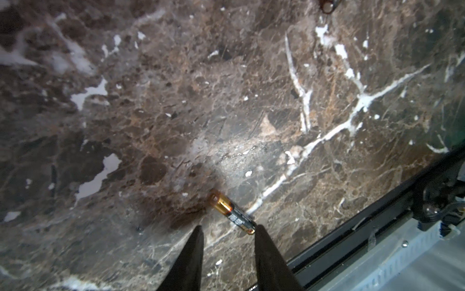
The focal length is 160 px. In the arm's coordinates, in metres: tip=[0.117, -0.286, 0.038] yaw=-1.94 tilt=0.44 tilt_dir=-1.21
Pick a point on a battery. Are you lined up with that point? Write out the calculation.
Battery: at (231, 213)
Spot straight below the gripper: (215, 212)
Gap right in the image ≈ 0.011 m
Gap up in the image ≈ -0.001 m
Image right, in the arm's axes = (cos(yaw), sin(yaw)) = (cos(-1.94), sin(-1.94)) = (-0.361, -0.933)
Image up, in the arm's axes = (-sin(yaw), cos(yaw)) = (0.933, -0.361)
Move = gap right × image right + gap up × image up = 0.011 × (-0.361, -0.933) + (-0.001) × (0.933, -0.361) = (-0.005, -0.010) m
New position = tip + move = (0.117, -0.286) + (-0.005, -0.010) = (0.112, -0.296) m
Length of the move = √((-0.005)² + (-0.010)²) = 0.011 m
Lined up (within 0.02 m)? 0.011 < 0.02, so yes
